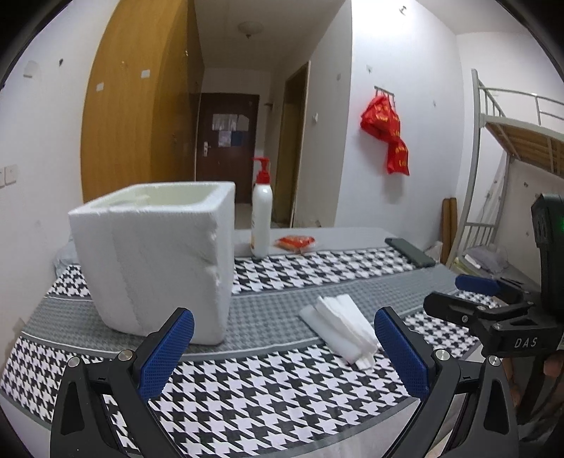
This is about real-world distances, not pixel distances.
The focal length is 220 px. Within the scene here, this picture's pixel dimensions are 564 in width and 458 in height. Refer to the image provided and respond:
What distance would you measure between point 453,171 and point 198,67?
3495 millimetres

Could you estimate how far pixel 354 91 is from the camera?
115.8cm

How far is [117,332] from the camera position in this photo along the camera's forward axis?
0.683 ft

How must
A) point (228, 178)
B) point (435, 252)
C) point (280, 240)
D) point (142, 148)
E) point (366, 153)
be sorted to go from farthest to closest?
point (228, 178)
point (435, 252)
point (366, 153)
point (142, 148)
point (280, 240)

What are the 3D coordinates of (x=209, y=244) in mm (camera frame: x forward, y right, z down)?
(178, -64, 0)

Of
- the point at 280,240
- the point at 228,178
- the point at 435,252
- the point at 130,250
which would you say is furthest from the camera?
the point at 228,178

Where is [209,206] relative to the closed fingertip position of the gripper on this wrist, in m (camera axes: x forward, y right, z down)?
(0.045, -0.063, -0.068)

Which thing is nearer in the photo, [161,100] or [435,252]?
[161,100]

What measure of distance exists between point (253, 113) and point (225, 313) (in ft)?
12.825

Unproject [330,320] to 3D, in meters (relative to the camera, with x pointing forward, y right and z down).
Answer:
(0.256, 0.058, 0.094)

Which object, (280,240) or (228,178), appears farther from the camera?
(228,178)

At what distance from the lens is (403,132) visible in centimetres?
137.1

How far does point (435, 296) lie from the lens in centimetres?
12.7

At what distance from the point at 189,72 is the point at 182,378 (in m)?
2.779

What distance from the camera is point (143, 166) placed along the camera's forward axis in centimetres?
110.3

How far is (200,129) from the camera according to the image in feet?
10.377

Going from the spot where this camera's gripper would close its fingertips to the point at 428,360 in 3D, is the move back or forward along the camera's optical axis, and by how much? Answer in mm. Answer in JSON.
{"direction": "back", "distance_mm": 71}

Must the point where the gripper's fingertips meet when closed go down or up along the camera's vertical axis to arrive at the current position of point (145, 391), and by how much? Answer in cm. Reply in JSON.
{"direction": "down", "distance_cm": 1.9}

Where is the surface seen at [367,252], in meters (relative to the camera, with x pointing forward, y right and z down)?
(0.514, 0.209, 0.018)

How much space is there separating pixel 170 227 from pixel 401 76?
1973 millimetres

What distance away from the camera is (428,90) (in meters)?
1.251

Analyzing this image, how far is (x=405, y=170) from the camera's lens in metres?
1.413

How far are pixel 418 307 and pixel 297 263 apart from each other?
251 millimetres

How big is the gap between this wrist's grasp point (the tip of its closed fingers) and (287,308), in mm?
188

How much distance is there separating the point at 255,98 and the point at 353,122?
277.4cm

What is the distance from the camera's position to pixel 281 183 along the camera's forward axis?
2870 mm

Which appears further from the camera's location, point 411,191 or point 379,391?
point 411,191
